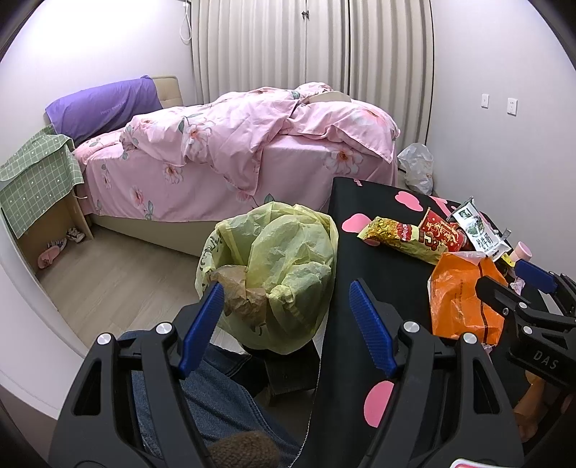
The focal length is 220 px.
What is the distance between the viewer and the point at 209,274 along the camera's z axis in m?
0.301

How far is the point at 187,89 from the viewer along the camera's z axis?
2.134 meters

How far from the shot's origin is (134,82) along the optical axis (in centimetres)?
133.4

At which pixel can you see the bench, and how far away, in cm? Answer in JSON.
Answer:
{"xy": [378, 280], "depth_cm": 27.2}

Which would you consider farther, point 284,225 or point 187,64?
point 187,64

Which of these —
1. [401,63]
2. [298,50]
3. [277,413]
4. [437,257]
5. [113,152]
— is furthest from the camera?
[298,50]

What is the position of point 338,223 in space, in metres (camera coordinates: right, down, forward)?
(0.094, -0.012, 0.387)

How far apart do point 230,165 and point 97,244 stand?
1.245m

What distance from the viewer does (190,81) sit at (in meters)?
2.137

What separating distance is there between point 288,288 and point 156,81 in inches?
96.66

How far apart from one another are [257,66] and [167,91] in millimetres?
1011

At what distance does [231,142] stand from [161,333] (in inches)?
22.54

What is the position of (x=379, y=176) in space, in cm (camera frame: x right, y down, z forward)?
(26.4, -15.0, 57.0)

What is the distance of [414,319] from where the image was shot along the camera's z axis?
221 millimetres

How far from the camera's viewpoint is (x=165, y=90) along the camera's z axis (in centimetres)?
173.4

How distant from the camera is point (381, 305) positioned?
0.290 ft

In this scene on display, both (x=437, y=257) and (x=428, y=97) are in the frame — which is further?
(x=428, y=97)

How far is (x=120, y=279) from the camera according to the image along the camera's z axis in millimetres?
888

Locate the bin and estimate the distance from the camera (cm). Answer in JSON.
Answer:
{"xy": [277, 270], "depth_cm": 33.9}
